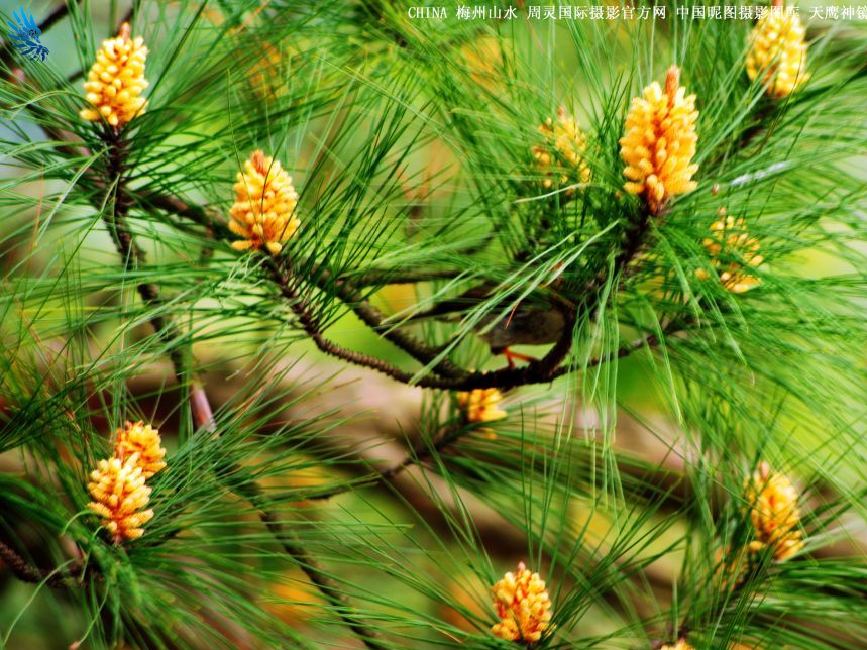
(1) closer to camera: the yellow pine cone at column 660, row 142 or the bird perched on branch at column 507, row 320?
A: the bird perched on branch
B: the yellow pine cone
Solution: B
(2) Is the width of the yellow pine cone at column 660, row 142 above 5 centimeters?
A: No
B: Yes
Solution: A
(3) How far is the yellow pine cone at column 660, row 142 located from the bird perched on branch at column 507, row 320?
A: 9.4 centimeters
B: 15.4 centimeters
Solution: B
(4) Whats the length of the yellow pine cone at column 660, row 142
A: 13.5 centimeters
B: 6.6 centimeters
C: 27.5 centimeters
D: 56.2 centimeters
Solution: B
